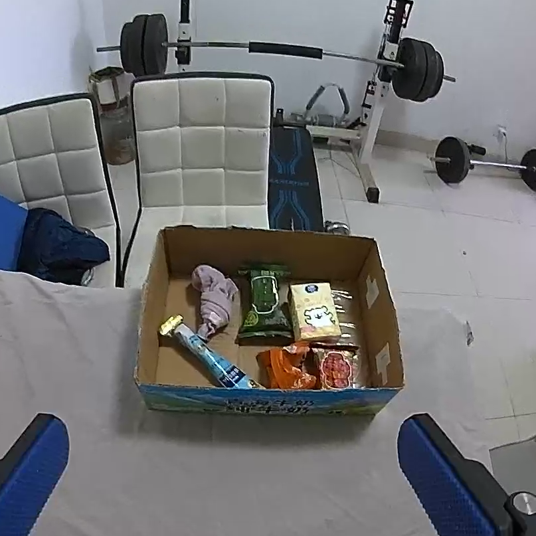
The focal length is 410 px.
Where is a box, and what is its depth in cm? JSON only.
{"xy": [170, 291], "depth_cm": 65.3}
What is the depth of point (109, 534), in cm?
43.2
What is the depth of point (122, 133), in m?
1.99
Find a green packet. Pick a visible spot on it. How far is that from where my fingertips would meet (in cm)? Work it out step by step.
Where the fingertips would meet: at (231, 402), depth ~ 13.1 cm
Green packet: at (266, 317), depth ~ 59.4 cm
Ahead = object depth - fingertip depth = 59.4 - 13.1 = 46.3 cm
Right of the fingertips ~ 5.0 cm
Down from the fingertips ~ -0.3 cm
Total distance = sqrt(ahead**2 + right**2 + down**2) = sqrt(46.3**2 + 5.0**2 + (-0.3)**2) = 46.6 cm
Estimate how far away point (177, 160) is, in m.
1.12
